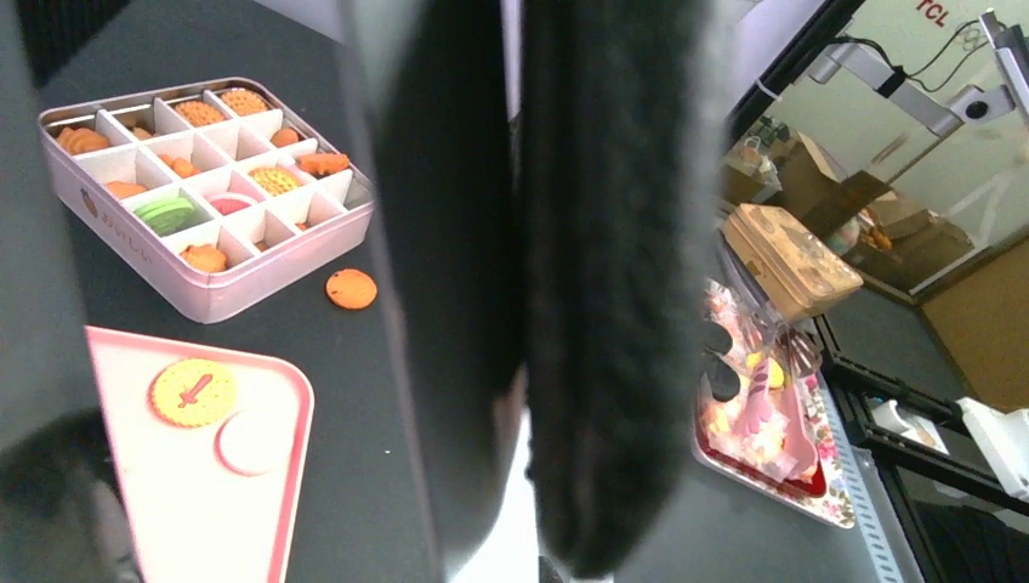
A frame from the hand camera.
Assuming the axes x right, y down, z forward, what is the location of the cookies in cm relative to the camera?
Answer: (-27.5, -15.5, 44.5)
